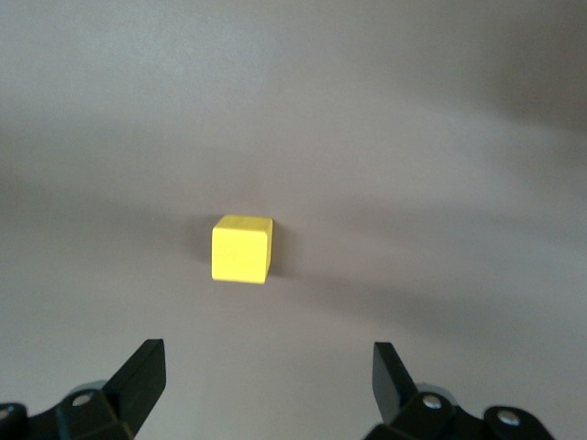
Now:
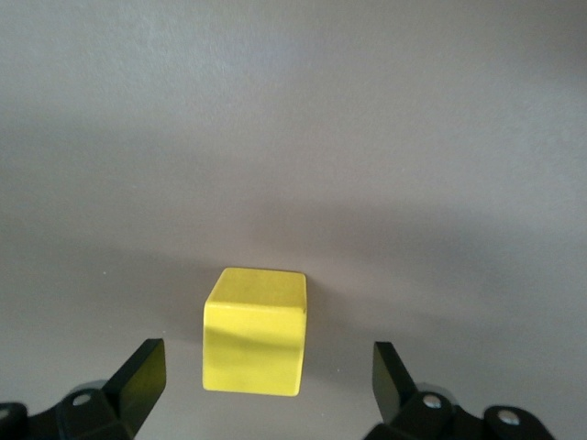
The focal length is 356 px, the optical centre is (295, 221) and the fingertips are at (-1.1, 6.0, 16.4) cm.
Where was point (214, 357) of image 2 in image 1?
[218, 260]
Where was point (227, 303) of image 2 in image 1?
[226, 228]
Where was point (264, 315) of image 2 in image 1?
[246, 235]
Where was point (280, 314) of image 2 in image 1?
[255, 234]
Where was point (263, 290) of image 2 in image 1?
[247, 223]
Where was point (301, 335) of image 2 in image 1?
[267, 246]
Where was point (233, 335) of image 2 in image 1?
[229, 246]
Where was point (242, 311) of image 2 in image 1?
[234, 232]
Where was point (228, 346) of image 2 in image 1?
[226, 252]
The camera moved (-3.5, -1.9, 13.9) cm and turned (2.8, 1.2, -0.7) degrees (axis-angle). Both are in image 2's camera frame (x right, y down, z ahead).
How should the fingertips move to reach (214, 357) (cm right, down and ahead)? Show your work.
Same point in image 1: (218, 260)
Lens distortion: small
With the camera's turn undone = (218, 260) rotated by (-2.8, -1.2, 0.7) degrees = (209, 277)
Parallax in y = 277 - 357 = -80 px
Pixels from centre = 277 - 221 = 56 px
Depth = (focal length * move down - pixels from centre * move ahead) / parallax = (356 * (-1.9) - 56 * 13.9) / (-80) = (-676.4 - 778.4) / (-80) = -1454.8 / (-80) = 18.2 cm
Right of the camera = (x - centre x) * depth / focal length = (214 - 295) * 18.2 / 356 = -4.1 cm
Down from the camera = (y - centre y) * depth / focal length = (357 - 221) * 18.2 / 356 = 7.0 cm
Offset = (right, down, depth) - fingertips = (-4.1, 7.0, 18.2) - (-1.1, 6.0, 16.4) = (-3.0, 1.0, 1.8) cm
Would the fingertips close on that exact spot? no
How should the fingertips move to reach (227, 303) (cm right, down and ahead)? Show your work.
Same point in image 1: (226, 228)
Lens distortion: small
With the camera's turn undone = (226, 228) rotated by (-2.8, -1.2, 0.7) degrees = (218, 245)
Parallax in y = 245 - 303 = -58 px
Pixels from centre = 245 - 221 = 24 px
Depth = (focal length * move down - pixels from centre * move ahead) / parallax = (356 * (-1.9) - 24 * 13.9) / (-58) = (-676.4 - 333.6) / (-58) = -1010 / (-58) = 17.4 cm
Right of the camera = (x - centre x) * depth / focal length = (227 - 295) * 17.4 / 356 = -3.3 cm
Down from the camera = (y - centre y) * depth / focal length = (303 - 221) * 17.4 / 356 = 4.0 cm
Offset = (right, down, depth) - fingertips = (-3.3, 4.0, 17.4) - (-1.1, 6.0, 16.4) = (-2.2, -2.0, 1.0) cm
Would the fingertips close on that exact spot? no
